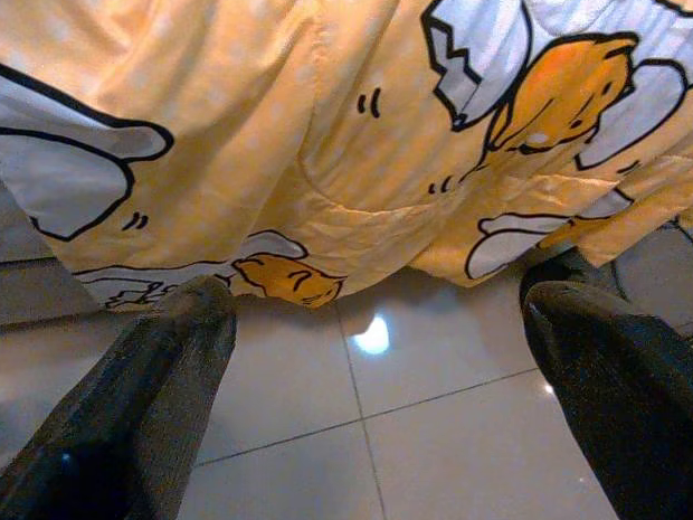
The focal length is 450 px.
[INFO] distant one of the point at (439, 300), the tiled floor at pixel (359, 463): The point at (439, 300).
